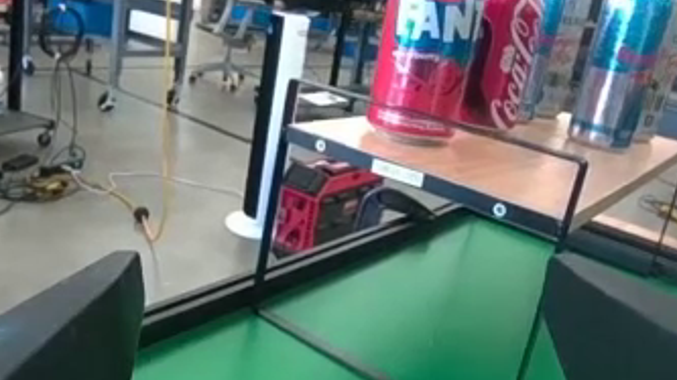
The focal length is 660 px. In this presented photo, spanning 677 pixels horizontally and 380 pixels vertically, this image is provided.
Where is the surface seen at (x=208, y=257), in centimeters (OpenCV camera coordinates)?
(-45.9, 23.5, 229.3)

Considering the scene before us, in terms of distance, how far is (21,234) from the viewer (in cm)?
225.4

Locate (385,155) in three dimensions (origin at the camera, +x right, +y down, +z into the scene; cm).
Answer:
(2.9, -2.2, 42.4)

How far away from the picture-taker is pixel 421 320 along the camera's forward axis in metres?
0.536

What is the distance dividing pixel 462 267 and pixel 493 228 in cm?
14.0

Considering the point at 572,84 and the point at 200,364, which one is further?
the point at 572,84

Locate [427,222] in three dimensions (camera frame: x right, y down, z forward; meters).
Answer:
(0.094, 0.034, 0.719)

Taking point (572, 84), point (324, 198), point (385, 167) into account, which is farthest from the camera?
point (324, 198)

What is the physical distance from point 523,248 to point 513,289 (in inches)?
4.41

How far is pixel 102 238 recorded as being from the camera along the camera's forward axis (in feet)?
7.591

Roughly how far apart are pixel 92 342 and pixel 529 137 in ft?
1.682

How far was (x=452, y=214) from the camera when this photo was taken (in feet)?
2.516

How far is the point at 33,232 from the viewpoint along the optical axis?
2.288m

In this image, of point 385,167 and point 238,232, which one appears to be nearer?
point 385,167

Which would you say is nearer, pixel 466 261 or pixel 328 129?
pixel 328 129

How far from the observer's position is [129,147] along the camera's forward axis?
3.289 meters

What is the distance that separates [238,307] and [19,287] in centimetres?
169.1

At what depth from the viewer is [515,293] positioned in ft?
2.012

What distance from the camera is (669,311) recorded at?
0.281ft

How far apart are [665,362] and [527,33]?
48.3 centimetres

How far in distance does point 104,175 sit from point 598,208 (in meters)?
2.729

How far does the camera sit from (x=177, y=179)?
2.962 metres

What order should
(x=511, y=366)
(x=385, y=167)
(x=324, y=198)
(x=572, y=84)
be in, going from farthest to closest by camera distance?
1. (x=324, y=198)
2. (x=572, y=84)
3. (x=511, y=366)
4. (x=385, y=167)
